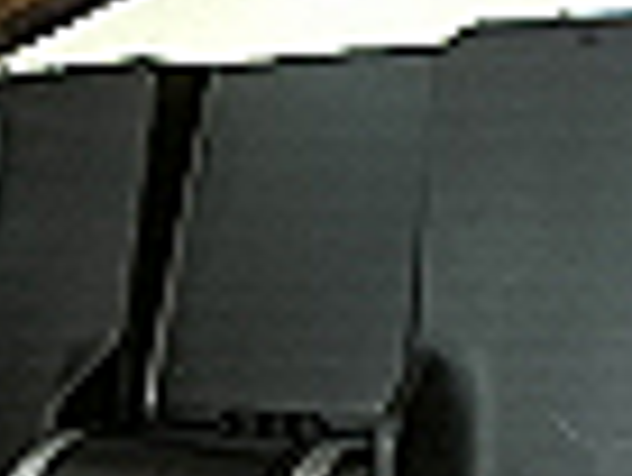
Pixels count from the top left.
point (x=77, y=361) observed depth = 56.1 centimeters
